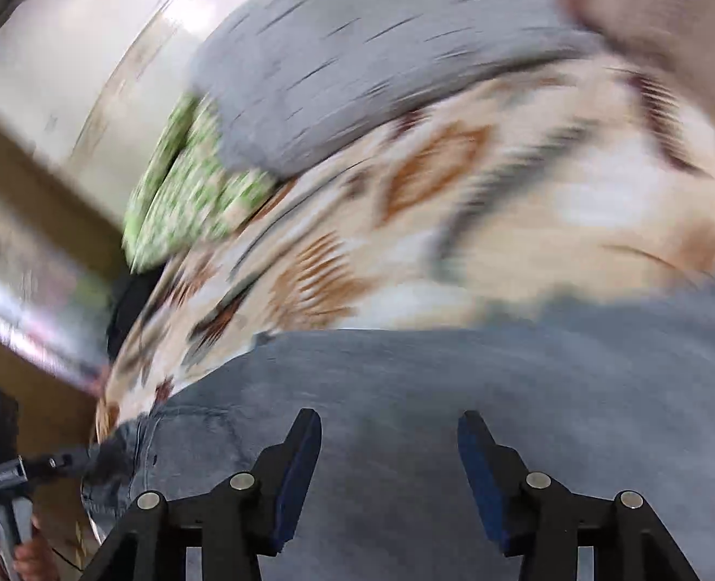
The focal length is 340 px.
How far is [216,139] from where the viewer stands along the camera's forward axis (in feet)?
1.782

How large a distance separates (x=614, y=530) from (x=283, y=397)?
0.768 feet

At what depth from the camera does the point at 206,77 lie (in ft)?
1.513

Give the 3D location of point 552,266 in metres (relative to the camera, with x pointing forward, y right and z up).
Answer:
(0.201, 0.132, 0.019)

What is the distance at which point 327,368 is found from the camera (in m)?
0.226

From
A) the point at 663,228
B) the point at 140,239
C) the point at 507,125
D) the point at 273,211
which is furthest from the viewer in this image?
the point at 140,239

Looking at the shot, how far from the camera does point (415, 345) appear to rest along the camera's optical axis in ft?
0.649

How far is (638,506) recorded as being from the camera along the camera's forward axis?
46 mm

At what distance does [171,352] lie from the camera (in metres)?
0.477

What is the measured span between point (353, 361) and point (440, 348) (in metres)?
0.060

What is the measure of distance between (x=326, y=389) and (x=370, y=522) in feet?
0.308

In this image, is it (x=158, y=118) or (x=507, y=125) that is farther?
(x=158, y=118)

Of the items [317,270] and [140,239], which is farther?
[140,239]

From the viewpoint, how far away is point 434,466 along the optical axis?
0.148 metres

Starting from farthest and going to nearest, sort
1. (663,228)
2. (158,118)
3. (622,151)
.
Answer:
1. (158,118)
2. (622,151)
3. (663,228)

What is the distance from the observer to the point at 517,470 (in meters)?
0.073

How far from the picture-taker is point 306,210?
1.514 ft

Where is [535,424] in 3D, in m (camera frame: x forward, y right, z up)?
(0.131, 0.083, -0.061)

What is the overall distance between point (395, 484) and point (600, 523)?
120 millimetres

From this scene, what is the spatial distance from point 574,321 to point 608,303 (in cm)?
4.2

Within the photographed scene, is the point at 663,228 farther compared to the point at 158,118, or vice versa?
the point at 158,118

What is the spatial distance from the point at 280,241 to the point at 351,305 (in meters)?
0.204

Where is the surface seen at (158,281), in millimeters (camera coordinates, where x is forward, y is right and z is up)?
(688, -469, 34)
